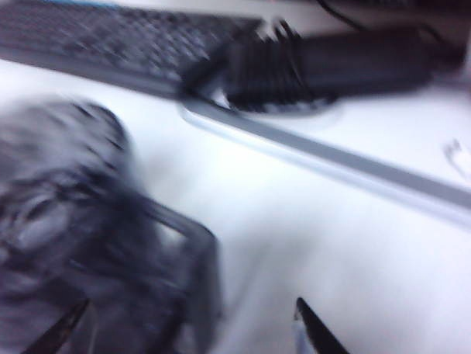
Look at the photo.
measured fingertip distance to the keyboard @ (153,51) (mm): 293
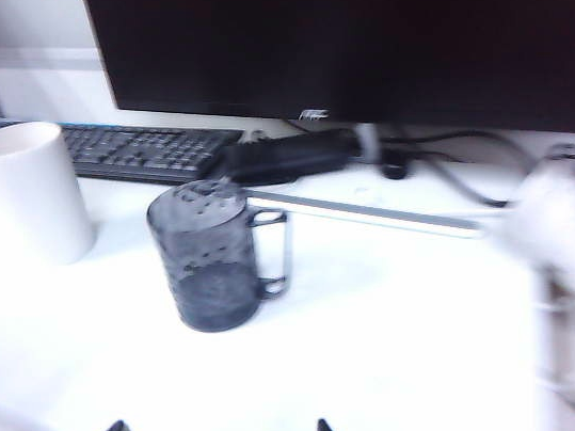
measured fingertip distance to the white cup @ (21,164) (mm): 395
